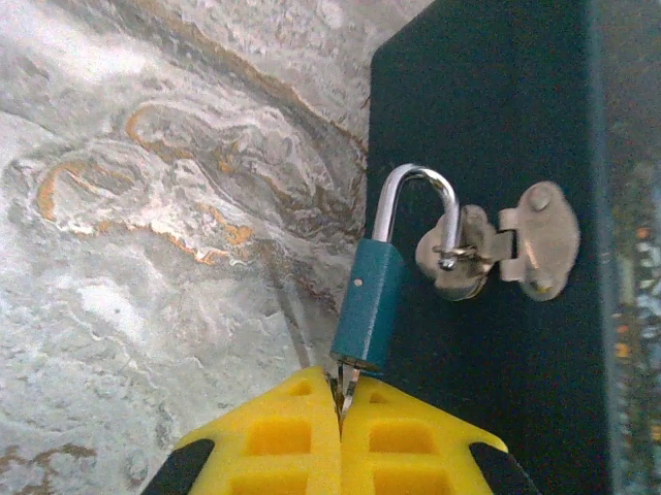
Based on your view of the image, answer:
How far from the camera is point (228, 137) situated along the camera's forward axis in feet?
0.375

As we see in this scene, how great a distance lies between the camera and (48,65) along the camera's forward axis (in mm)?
93

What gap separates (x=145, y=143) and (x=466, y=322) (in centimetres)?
9.0

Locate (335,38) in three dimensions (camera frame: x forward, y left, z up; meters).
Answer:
(0.138, 0.000, 0.072)

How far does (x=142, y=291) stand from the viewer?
0.098 metres

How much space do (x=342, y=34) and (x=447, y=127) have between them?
6.3cm

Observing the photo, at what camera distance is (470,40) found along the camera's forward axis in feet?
0.322

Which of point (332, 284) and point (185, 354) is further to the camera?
point (332, 284)

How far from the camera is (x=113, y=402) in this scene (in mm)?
93

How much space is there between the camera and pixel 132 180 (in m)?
0.100

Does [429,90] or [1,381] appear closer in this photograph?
[1,381]

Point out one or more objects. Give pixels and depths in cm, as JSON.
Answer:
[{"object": "thin metal key", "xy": [348, 385], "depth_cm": 8.3}, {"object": "small teal padlock", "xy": [369, 305], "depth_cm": 8.0}, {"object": "metal hasp", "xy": [501, 246], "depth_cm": 8.3}, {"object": "box", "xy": [485, 103], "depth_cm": 9.2}]

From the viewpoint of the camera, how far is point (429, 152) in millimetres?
109

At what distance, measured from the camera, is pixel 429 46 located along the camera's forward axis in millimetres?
113

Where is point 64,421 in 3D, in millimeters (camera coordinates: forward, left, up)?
(87, 59, -38)

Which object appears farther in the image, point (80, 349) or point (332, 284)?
point (332, 284)

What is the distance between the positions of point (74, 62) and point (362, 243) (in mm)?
82

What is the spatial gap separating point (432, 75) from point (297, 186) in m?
0.049
